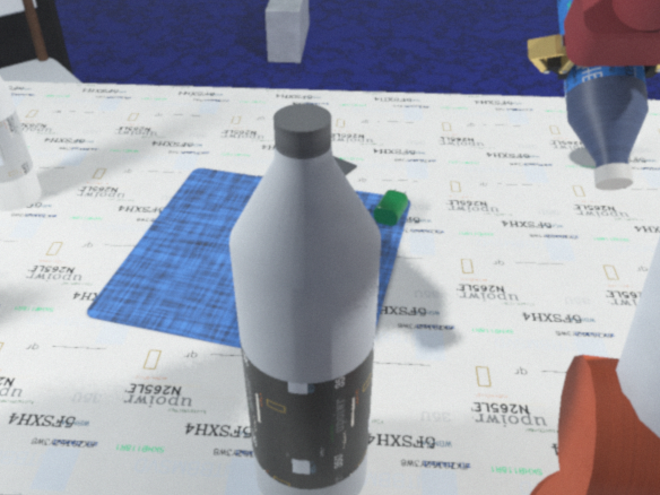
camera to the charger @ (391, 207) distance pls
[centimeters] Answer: 77 cm
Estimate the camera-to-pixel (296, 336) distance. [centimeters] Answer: 39 cm
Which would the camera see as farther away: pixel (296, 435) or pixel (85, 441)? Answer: pixel (85, 441)
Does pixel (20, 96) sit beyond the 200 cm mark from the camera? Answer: no
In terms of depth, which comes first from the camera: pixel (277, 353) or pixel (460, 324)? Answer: pixel (277, 353)
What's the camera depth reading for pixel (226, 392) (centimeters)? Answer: 60 cm
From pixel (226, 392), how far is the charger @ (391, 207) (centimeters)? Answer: 29 cm
